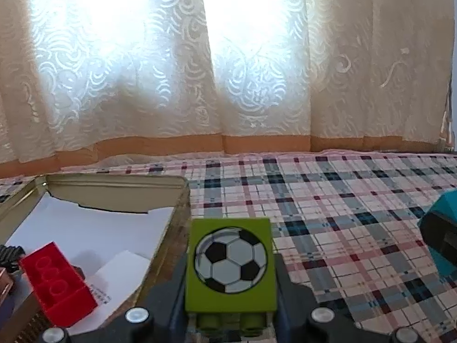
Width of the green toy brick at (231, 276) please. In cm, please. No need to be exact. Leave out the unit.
3
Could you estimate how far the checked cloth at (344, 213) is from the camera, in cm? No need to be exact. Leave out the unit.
30
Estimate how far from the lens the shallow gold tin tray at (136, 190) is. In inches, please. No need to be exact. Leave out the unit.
11
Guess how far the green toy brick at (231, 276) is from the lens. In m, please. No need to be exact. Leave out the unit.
0.09
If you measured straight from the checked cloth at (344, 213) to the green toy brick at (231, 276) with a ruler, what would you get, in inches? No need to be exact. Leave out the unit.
9
